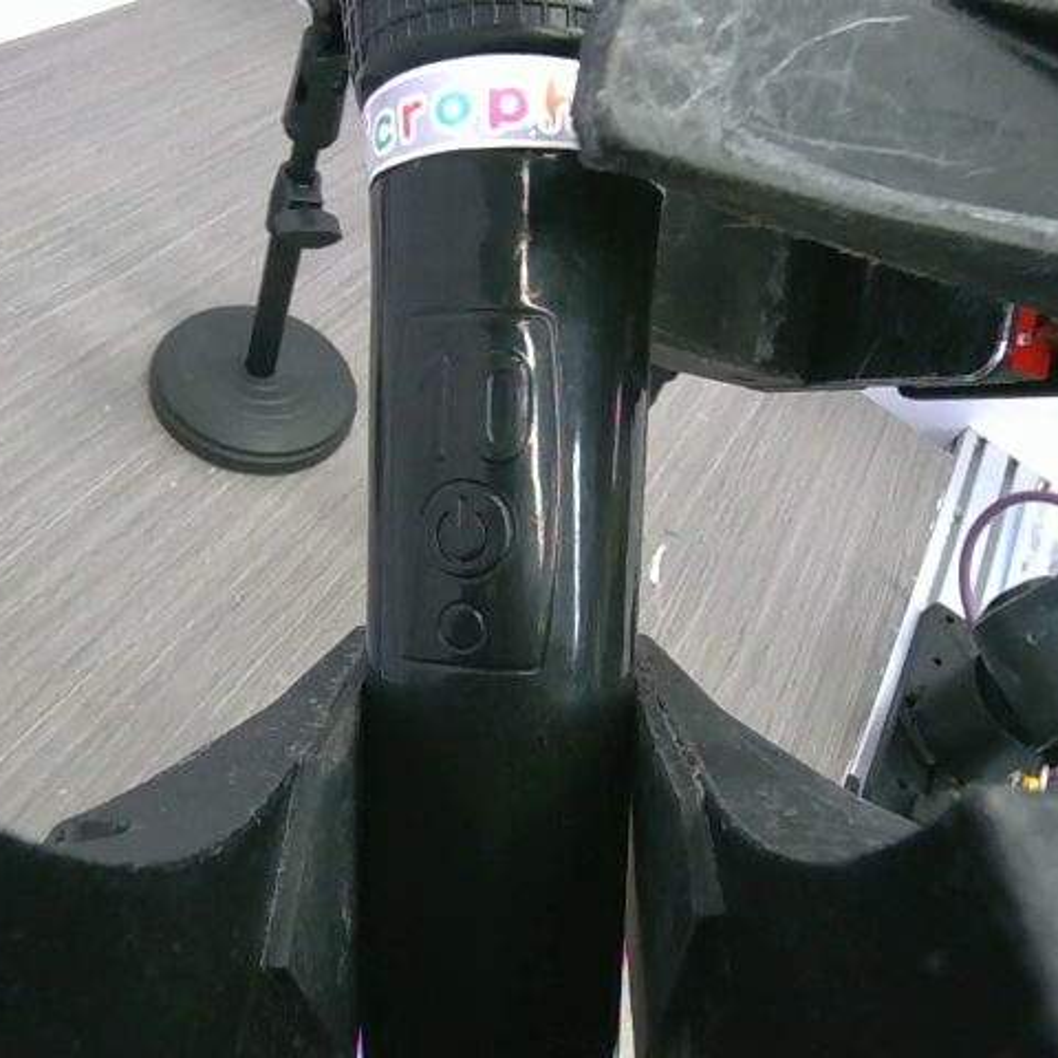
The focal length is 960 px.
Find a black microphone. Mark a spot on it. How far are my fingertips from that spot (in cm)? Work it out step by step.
Where the fingertips would meet: pixel (495, 649), depth: about 14.9 cm
Black microphone: pixel (514, 232), depth: about 10.4 cm
Ahead = object depth - fingertip depth = 10.4 - 14.9 = -4.5 cm
Right of the fingertips: about 0.3 cm
Down from the fingertips: about -5.1 cm
Straight-line distance = sqrt(ahead^2 + right^2 + down^2) = sqrt((-4.5)^2 + 0.3^2 + (-5.1)^2) = 6.8 cm
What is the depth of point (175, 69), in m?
0.674
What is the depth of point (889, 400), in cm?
77.0
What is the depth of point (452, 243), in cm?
10.6
